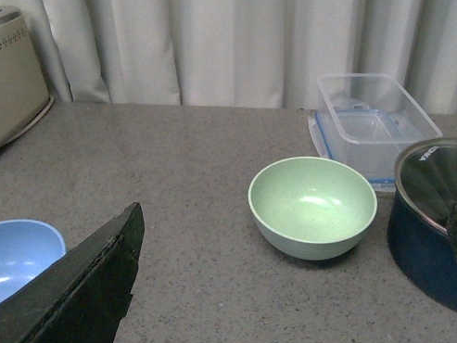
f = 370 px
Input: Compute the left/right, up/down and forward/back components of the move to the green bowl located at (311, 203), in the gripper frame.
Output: 2.2 in right / 9.3 in down / 10.6 in forward.
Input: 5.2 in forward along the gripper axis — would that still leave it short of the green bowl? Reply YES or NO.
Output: YES.
